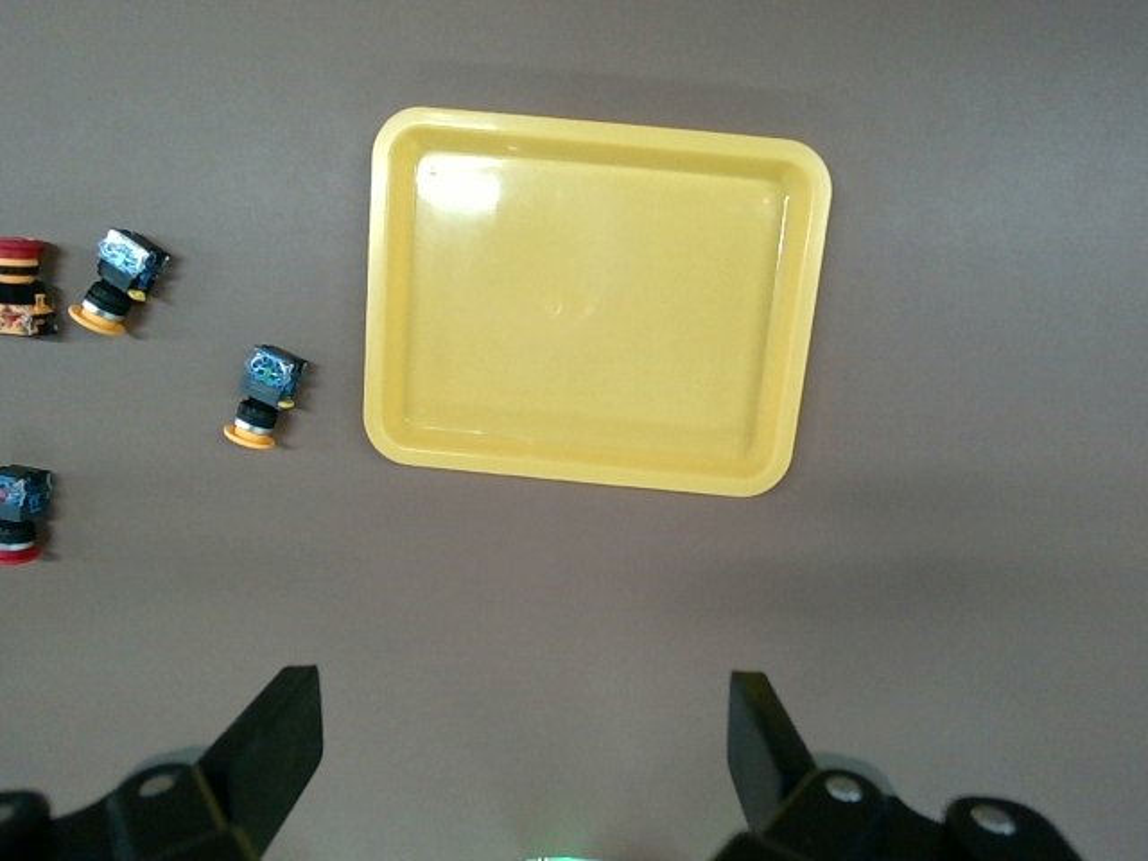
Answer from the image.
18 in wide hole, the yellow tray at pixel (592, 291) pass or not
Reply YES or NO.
YES.
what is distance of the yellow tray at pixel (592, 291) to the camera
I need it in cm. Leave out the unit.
54.2
